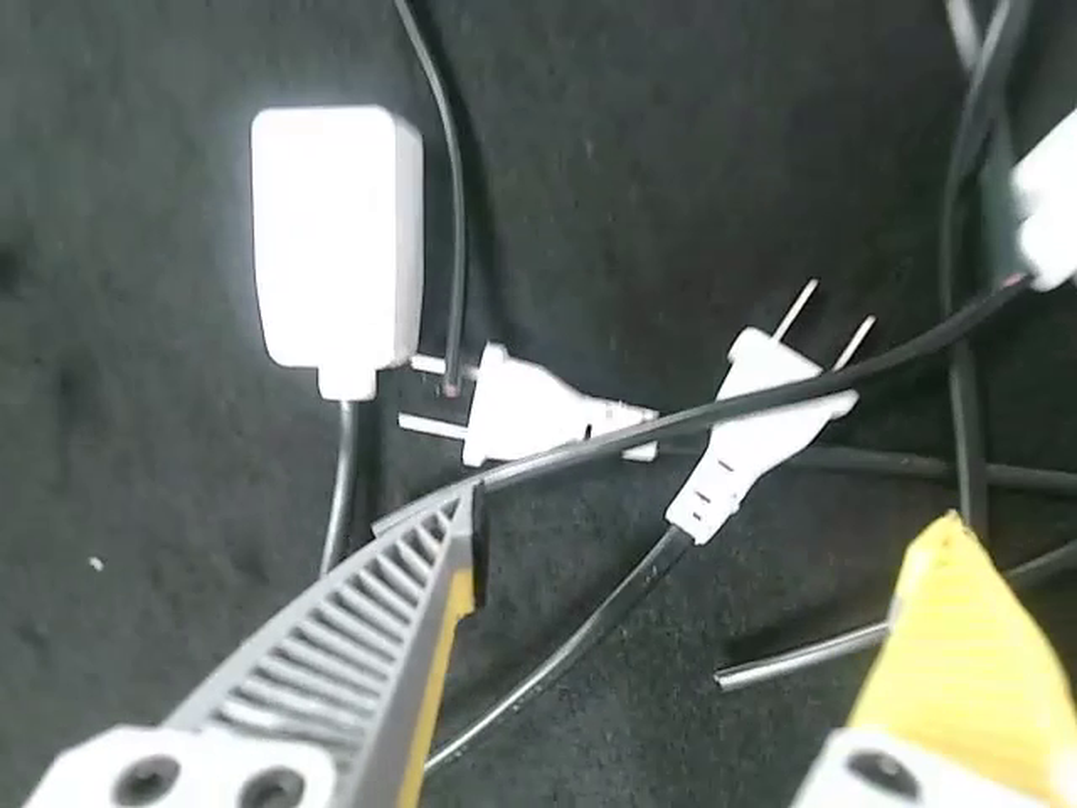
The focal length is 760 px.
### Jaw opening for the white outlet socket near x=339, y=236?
~33 mm.

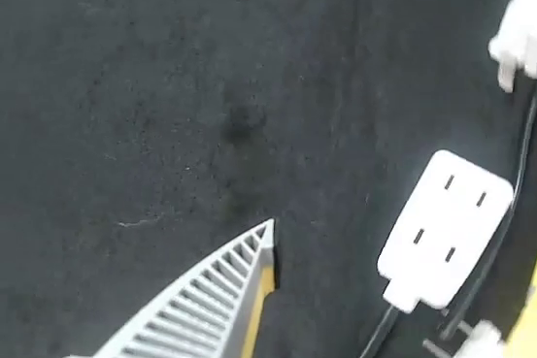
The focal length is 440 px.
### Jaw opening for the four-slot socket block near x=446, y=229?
~30 mm.

